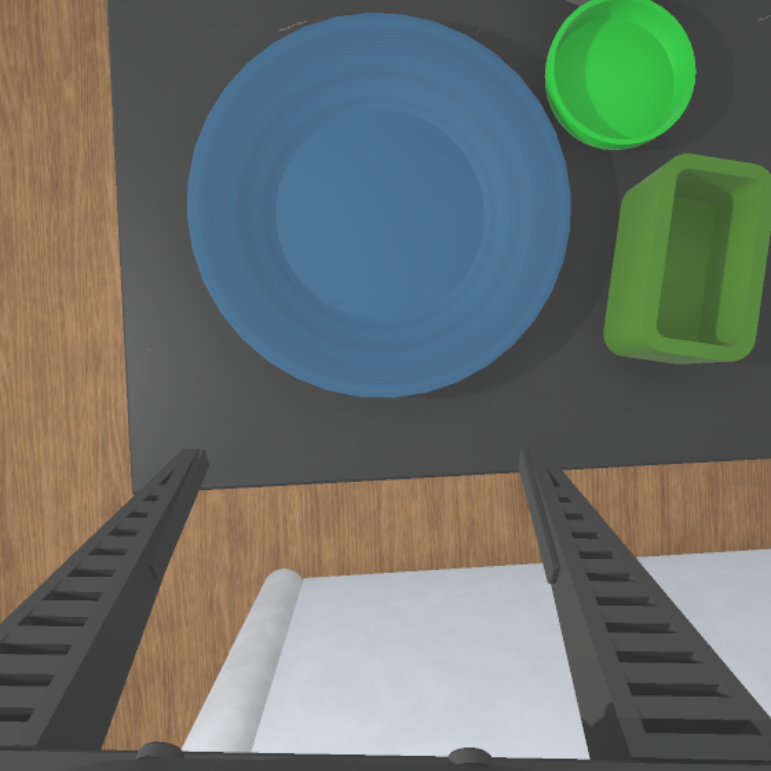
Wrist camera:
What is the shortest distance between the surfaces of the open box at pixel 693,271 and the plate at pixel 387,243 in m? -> approximately 0.035 meters
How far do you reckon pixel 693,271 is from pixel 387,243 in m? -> approximately 0.181 meters
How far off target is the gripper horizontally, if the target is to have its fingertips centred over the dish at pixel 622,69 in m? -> approximately 0.245 meters
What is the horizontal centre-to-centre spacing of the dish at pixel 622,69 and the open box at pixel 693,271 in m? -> approximately 0.117 meters
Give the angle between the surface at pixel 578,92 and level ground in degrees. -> approximately 0 deg
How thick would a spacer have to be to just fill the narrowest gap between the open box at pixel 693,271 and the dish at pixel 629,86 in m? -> approximately 0.020 meters
